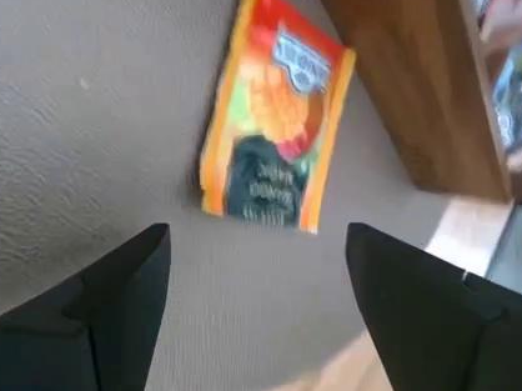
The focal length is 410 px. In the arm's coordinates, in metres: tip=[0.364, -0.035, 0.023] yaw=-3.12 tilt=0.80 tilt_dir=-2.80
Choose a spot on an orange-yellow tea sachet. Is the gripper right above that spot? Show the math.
Orange-yellow tea sachet: pixel (276, 108)
Going straight down, the gripper lands at: (198, 226)
Offset right in the image ≈ 0.026 m
Offset up in the image ≈ 0.037 m
Image right, in the arm's axes = (cos(yaw), sin(yaw)) = (cos(-3.12), sin(-3.12)) = (-1.000, -0.022)
Image up, in the arm's axes = (-sin(yaw), cos(yaw)) = (0.022, -1.000)
Move = offset right × image right + offset up × image up = 0.026 × (-1.000, -0.022) + 0.037 × (0.022, -1.000) = (-0.025, -0.038) m
Goal = tip + move = (0.364, -0.035) + (-0.025, -0.038) = (0.339, -0.073) m
Distance to move = √((-0.025)² + (-0.038)²) = 0.045 m
Lined up (within 0.02 m)? 0.045 ≥ 0.02, so no
